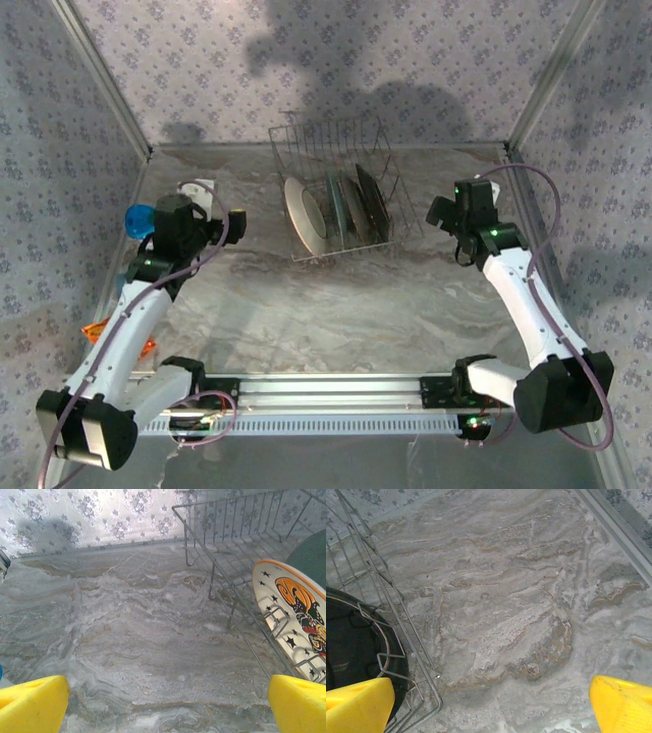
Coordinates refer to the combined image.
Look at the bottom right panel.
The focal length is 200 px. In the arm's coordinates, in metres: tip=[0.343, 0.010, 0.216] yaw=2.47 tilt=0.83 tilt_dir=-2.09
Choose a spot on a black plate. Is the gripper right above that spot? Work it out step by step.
Black plate: pixel (351, 641)
Where the gripper would land: (516, 688)
Error right in the picture ≈ -0.211 m
Error up in the picture ≈ 0.062 m
Picture right, in the arm's axes = (cos(yaw), sin(yaw)) = (cos(2.47), sin(2.47)) = (-0.783, 0.622)
Picture up, in the arm's axes = (-sin(yaw), cos(yaw)) = (-0.622, -0.783)
Move = error right · picture right + error up · picture up = -0.211 · (-0.783, 0.622) + 0.062 · (-0.622, -0.783) = (0.127, -0.180) m
Goal = tip + move = (0.343, 0.010) + (0.127, -0.180) = (0.470, -0.170) m
Distance to move = √(0.127² + (-0.180)²) = 0.220 m
Lined up (within 0.02 m)? 0.220 ≥ 0.02, so no
